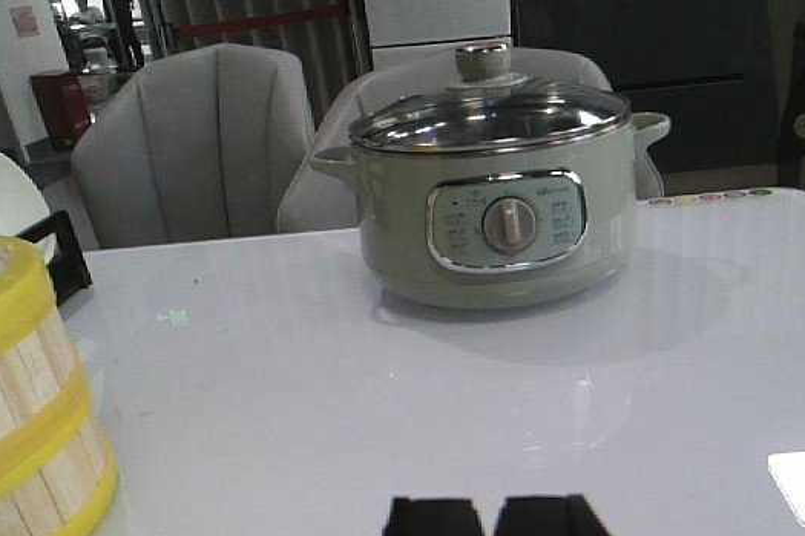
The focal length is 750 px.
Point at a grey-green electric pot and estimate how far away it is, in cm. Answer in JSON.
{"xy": [494, 184], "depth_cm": 54.6}
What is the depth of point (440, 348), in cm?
57.5
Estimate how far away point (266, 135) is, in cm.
141.7
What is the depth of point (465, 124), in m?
0.591
